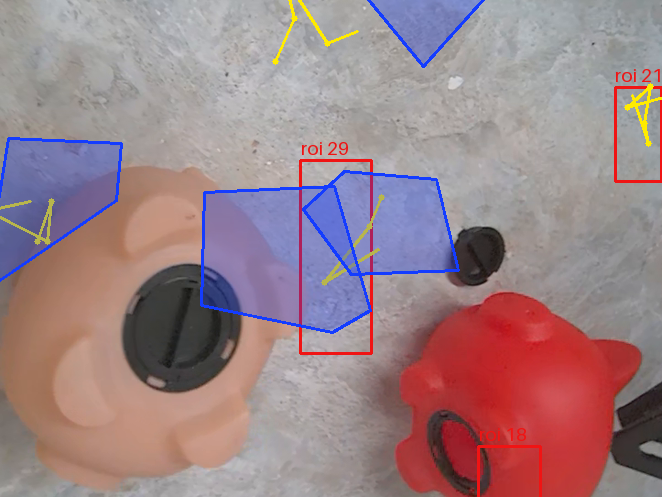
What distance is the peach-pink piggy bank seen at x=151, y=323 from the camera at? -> I'd estimate 21.3 centimeters.
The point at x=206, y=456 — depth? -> The depth is 22.0 centimeters.
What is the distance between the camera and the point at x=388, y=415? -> I'd estimate 40.8 centimeters.
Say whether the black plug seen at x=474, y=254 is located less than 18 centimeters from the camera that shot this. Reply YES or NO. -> NO
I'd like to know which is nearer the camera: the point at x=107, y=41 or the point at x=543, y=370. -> The closer one is the point at x=107, y=41.
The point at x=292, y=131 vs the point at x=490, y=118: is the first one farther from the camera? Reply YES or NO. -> NO
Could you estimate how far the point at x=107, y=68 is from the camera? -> Roughly 26.3 centimeters.
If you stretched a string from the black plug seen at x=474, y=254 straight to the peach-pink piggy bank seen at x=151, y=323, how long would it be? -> Close to 22.9 centimeters.
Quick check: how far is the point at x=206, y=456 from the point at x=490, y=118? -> They're about 24.1 centimeters apart.
